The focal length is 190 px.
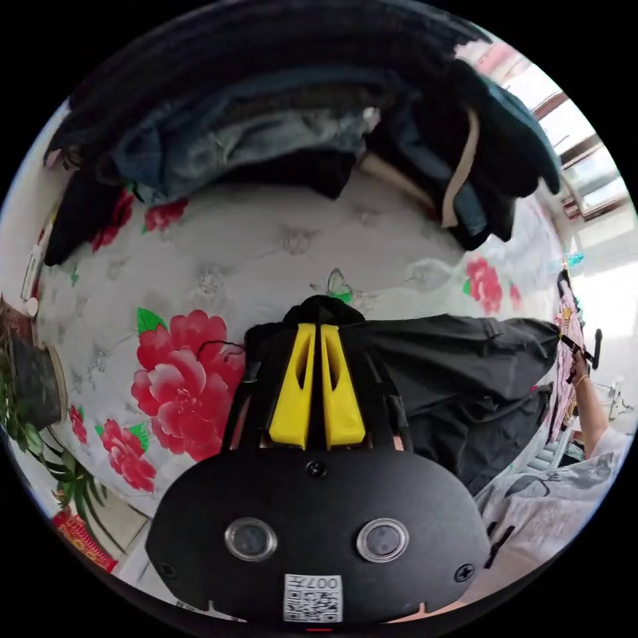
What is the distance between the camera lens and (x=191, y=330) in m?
0.24

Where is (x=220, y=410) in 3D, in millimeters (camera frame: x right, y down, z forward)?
(-149, 129, 239)

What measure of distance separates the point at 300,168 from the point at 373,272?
207 mm

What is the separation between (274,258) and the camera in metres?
0.28

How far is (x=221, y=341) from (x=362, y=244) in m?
0.28

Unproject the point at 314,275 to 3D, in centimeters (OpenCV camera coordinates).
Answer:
(-0.9, -7.6, 28.6)

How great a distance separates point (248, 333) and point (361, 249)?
23.0cm

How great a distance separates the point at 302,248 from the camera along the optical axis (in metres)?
0.29

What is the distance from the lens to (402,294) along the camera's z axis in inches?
12.40

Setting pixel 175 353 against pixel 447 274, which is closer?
pixel 175 353

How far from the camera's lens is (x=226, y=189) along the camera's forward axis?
10.71 inches

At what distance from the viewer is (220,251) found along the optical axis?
0.26 meters

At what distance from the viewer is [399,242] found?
325 millimetres

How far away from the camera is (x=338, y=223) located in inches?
11.99

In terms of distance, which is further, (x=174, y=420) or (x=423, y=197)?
(x=423, y=197)

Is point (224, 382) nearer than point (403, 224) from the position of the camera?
Yes

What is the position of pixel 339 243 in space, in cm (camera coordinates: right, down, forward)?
(3.3, -13.7, 30.1)

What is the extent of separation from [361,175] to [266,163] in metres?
0.22

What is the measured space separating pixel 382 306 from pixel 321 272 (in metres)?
0.12

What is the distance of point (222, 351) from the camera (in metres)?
0.25

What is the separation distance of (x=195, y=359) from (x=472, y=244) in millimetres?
612
